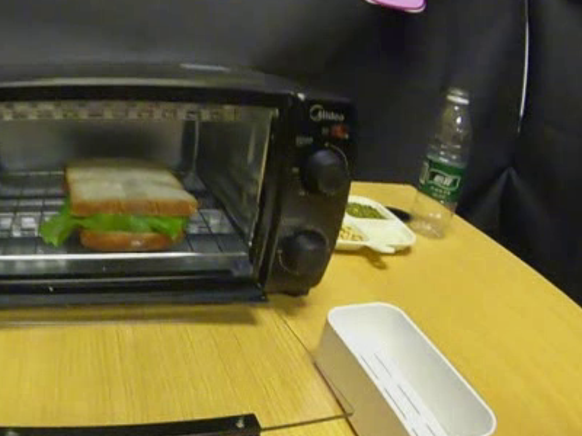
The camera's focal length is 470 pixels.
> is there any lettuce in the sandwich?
yes, there's green lettuce in it
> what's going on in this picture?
a sandwich with lettuce sits on the rack of a black toaster oven on a wooden table, with a white container, a plate of food and a plastic bottle nearby.
> What is the depth value of pixel x=41, y=281?
approximately 0.284 m
> The black electric oven @ x=111, y=183 nearer to the lens than the bottle @ x=444, y=162? Yes or no?
yes
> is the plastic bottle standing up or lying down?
standing upright
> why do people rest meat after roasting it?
resting lets the juices settle back into the meat so fewer run out when it's cut.
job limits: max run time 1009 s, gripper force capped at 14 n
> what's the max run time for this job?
1009 s
